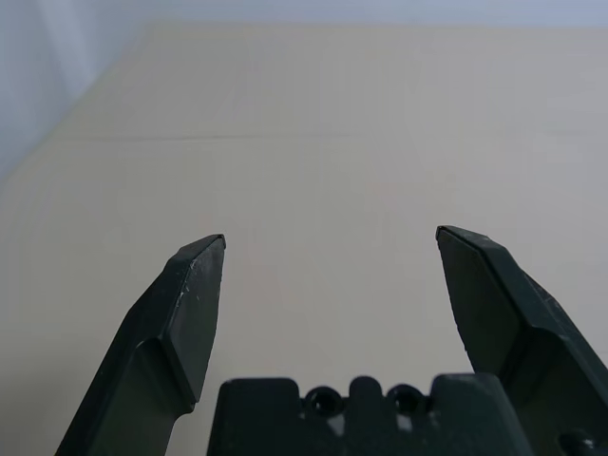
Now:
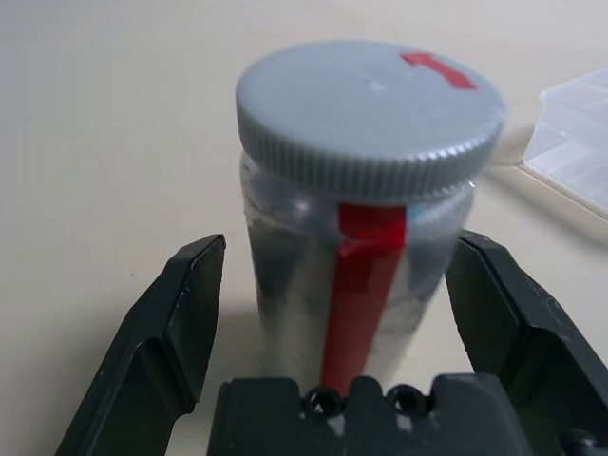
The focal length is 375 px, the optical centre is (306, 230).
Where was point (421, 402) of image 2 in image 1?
on the gripper
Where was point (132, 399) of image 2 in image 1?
on the gripper
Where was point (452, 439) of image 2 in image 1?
on the gripper
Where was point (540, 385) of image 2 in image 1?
on the gripper
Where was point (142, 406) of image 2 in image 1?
on the gripper
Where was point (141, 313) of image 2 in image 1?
on the gripper
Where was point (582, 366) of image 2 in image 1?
on the gripper
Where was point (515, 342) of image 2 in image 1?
on the gripper
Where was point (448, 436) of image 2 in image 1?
on the gripper
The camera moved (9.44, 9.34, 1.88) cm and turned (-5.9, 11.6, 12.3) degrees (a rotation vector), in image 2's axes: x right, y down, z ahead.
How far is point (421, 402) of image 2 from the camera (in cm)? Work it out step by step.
In image 1: it moves with the camera, so can't triangulate
Depth ≈ 5.9 cm
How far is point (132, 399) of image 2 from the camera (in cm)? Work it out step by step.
In image 1: it moves with the camera, so can't triangulate
Depth ≈ 7.0 cm
